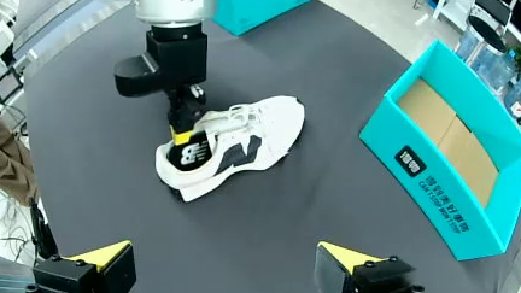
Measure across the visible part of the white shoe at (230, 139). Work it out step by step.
Physical size ≈ 10.9 cm
Edge pixels: (219, 112), (243, 170)
Size in pixels = √((243 − 219)² + (170 − 112)²) = 63 px
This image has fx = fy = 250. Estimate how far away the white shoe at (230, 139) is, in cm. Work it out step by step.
Distance from the camera = focal length × physical size ÷ size in pixels = 250 × 10.9 ÷ 63 = 43.3 cm
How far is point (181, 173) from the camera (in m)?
0.404
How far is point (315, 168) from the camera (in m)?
0.454
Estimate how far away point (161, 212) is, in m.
0.458
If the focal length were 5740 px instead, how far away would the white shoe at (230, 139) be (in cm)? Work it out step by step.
Distance from the camera = focal length × physical size ÷ size in pixels = 5740 × 10.9 ÷ 63 = 993.1 cm
